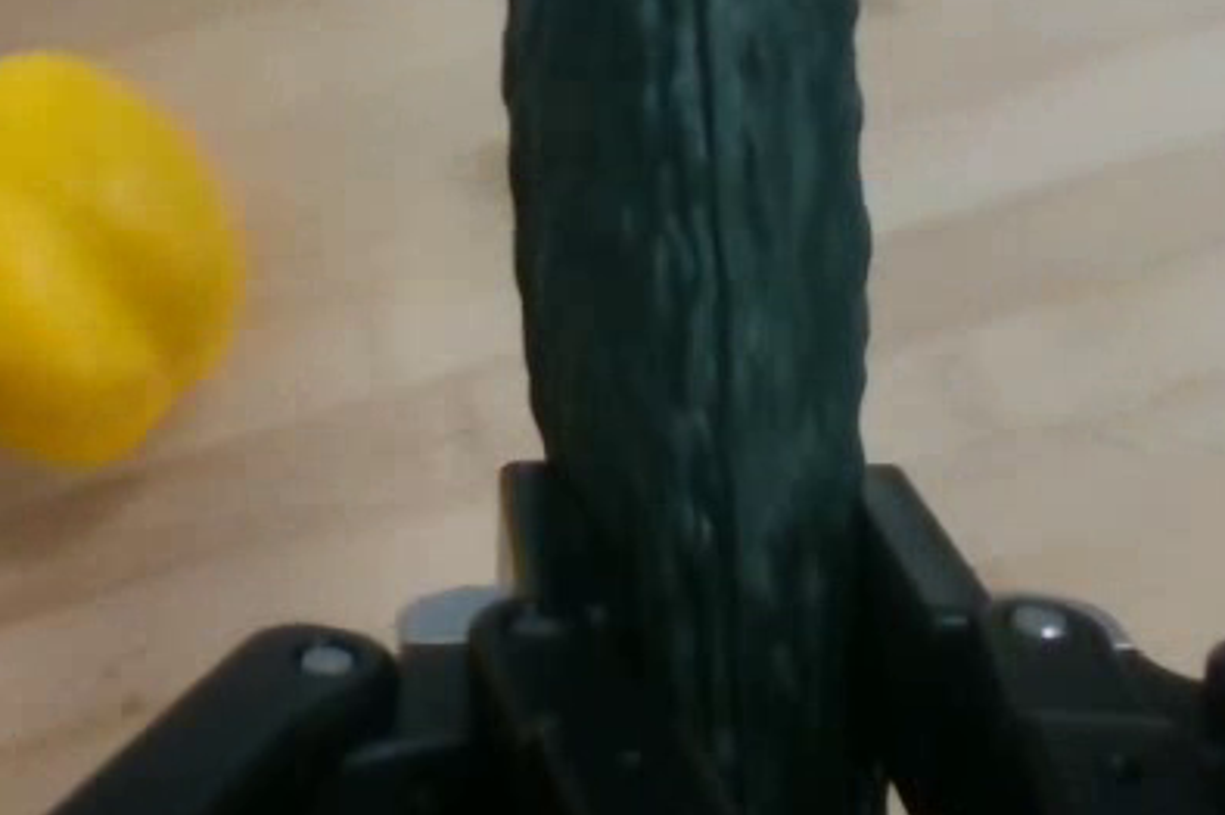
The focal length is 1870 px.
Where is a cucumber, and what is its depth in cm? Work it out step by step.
Position in the image: (685, 107)
Opposite edges: (511, 182), (858, 156)
Size in pixels = √((858 - 511)² + (182 - 156)²) = 348 px
True size ≈ 3.0 cm
Depth = focal length · true size / size in pixels = 1870 · 3.0 / 348 = 16.1 cm
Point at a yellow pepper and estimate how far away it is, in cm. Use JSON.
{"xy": [32, 293], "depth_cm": 35.3}
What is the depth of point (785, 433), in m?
0.155
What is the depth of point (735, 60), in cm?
15.4
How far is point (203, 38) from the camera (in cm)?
42.7
